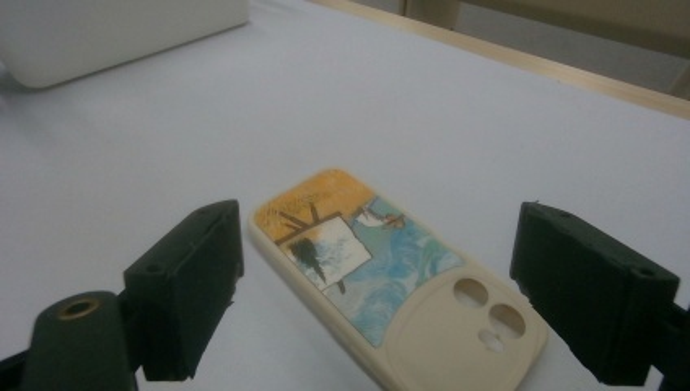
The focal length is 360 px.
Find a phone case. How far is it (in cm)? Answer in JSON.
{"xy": [383, 277], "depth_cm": 19.3}
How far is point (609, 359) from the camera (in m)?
0.070
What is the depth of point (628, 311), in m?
0.066
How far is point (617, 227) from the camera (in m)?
0.229
